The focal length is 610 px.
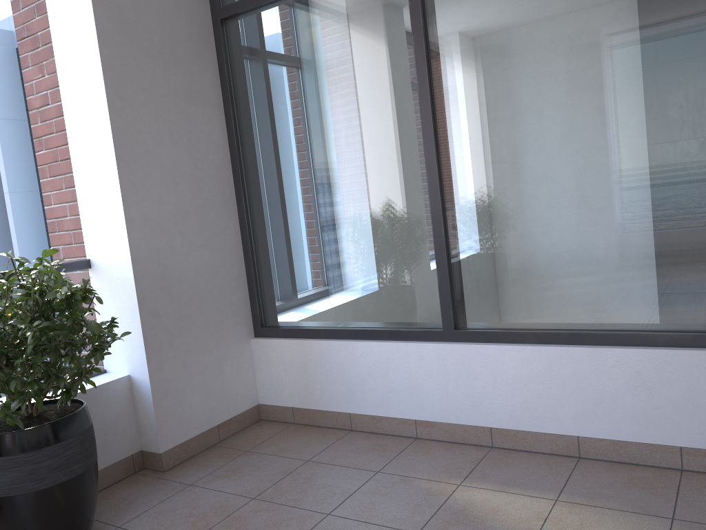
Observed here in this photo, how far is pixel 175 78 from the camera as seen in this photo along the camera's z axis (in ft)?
10.7

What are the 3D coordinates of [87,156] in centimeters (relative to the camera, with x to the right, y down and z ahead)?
(-132, -54, 304)

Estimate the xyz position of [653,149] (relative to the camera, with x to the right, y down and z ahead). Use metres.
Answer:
(1.19, -0.46, 2.42)

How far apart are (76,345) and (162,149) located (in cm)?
120

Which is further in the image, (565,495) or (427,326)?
(427,326)

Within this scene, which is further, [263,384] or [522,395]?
[263,384]

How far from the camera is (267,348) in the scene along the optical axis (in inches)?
141

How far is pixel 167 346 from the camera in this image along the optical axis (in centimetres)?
313

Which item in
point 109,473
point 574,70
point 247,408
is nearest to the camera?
point 574,70

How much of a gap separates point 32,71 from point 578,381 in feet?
10.1

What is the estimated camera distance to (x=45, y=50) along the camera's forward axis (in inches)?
122

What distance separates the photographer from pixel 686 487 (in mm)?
2344

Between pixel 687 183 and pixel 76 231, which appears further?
pixel 76 231

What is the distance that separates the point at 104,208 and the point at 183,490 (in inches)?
55.5

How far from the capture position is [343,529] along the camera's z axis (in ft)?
7.65

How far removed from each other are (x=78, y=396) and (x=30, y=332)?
881 millimetres

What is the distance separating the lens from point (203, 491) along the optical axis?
2803 mm

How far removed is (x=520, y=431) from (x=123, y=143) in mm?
2332

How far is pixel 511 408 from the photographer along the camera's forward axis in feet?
9.29

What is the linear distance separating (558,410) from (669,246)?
0.85 metres

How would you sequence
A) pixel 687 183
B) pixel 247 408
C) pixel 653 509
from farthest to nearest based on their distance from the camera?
pixel 247 408 → pixel 687 183 → pixel 653 509

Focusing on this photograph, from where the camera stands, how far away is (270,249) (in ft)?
11.6

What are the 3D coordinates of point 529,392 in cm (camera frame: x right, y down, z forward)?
(80, 58, 278)
